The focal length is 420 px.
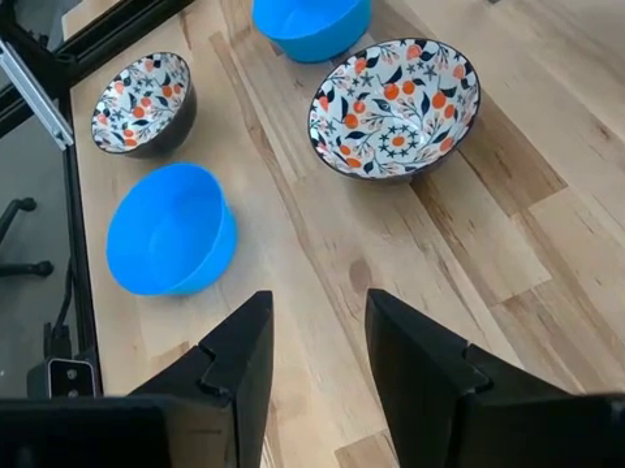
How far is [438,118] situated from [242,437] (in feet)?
1.029

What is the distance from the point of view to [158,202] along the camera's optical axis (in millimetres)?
394

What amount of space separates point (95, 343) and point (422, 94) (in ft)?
1.202

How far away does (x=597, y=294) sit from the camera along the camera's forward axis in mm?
267

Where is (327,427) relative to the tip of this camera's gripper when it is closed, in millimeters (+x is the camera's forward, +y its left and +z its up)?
(179, -7, -113)

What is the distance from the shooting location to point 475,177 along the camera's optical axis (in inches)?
12.63

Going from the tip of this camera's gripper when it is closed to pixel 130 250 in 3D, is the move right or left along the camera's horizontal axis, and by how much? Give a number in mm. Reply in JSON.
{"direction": "left", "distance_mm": 172}

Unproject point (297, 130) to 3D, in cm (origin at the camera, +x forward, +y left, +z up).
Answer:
(39.8, 1.5, 9.7)

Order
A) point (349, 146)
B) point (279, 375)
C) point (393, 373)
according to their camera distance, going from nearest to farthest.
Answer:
point (393, 373)
point (279, 375)
point (349, 146)

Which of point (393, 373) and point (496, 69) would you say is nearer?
point (393, 373)

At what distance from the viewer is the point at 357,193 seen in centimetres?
35.1

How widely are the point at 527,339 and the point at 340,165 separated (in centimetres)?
16.6

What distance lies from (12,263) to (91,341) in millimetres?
1892

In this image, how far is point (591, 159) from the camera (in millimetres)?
298

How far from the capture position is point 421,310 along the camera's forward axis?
298 mm

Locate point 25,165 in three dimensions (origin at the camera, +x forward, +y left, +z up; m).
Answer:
(2.138, 1.535, 0.366)

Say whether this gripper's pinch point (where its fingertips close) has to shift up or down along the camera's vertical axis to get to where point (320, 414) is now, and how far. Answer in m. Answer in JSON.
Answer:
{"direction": "down", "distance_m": 0.106}

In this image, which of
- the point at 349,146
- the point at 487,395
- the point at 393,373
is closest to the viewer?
the point at 487,395

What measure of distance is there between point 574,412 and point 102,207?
491 millimetres

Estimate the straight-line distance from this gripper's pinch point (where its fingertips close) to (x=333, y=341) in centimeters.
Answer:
20.9

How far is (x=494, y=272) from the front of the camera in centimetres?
29.1

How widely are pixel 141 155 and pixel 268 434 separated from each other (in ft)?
0.933

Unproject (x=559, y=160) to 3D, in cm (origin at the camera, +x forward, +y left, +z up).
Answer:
(30.5, -17.2, 5.1)

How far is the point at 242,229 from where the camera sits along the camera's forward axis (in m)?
0.377

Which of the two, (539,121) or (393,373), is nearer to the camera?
(393,373)

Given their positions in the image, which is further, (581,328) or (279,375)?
(279,375)

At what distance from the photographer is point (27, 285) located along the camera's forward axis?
1765 mm
